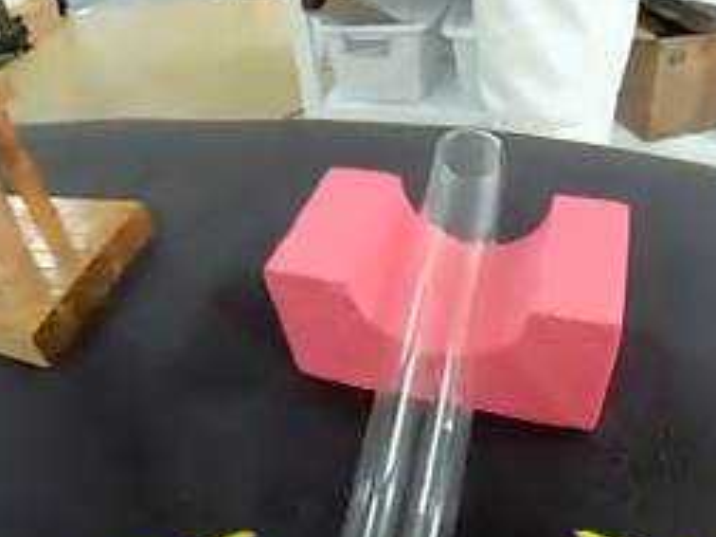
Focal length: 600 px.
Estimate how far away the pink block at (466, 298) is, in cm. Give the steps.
Actual size ≈ 7.9 cm
Opposite edges: (264, 274), (622, 318)
Size in pixels = sqrt((622 - 264)^2 + (318 - 274)^2) = 361 px
Distance from the camera = focal length * actual size / size in pixels = 600 * 7.9 / 361 = 13.1 cm
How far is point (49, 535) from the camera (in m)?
0.124
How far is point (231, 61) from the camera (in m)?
2.217
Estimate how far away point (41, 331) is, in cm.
15.5
